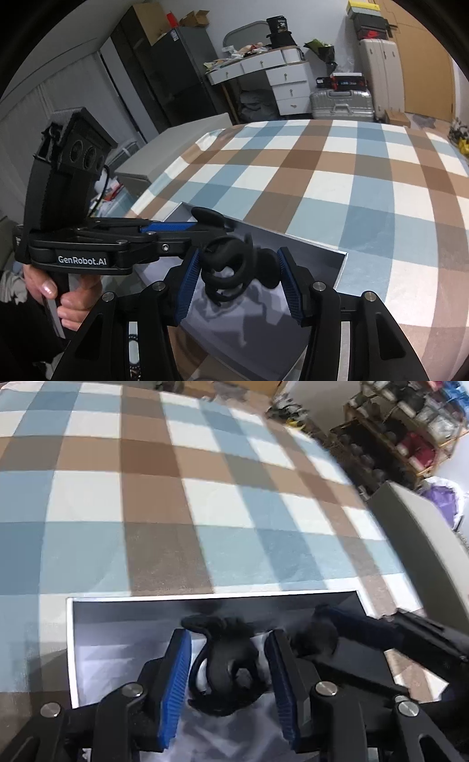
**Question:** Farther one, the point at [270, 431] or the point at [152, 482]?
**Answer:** point at [270, 431]

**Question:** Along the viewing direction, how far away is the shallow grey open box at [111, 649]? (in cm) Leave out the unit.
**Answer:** 15.1

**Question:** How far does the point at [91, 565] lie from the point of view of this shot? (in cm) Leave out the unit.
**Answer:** 17.8

